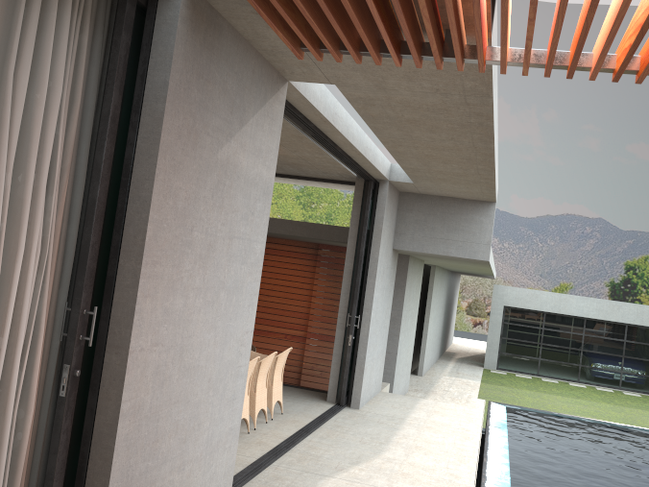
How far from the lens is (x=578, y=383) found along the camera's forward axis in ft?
92.1

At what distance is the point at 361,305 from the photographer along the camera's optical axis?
12.3 meters

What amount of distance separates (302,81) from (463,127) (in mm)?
1725

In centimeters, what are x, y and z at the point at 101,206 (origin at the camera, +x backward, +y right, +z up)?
(-405, -108, 18)

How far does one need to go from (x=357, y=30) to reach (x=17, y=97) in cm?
161

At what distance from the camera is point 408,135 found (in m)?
8.12

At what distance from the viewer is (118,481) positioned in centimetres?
421

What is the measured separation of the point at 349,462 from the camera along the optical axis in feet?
28.8

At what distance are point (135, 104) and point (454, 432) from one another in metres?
8.37

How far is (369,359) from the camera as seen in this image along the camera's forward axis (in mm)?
12535

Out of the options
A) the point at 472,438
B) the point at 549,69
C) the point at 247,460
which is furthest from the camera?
the point at 472,438

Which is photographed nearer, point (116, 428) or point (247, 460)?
point (116, 428)

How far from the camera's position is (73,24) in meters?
3.93

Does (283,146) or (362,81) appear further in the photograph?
(283,146)

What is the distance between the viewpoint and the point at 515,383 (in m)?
25.1

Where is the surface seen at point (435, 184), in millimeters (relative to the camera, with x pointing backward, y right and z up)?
(-12028, 1552, 829)

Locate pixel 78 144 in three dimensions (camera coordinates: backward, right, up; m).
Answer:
(-4.14, -1.23, 0.49)

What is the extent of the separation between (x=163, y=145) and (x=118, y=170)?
0.89 feet

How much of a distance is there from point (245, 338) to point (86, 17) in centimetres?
277

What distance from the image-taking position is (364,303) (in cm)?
1222

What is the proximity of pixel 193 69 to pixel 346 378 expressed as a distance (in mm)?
8182

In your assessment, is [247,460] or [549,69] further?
[247,460]

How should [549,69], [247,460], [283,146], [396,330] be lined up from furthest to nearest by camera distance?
[396,330] → [283,146] → [247,460] → [549,69]
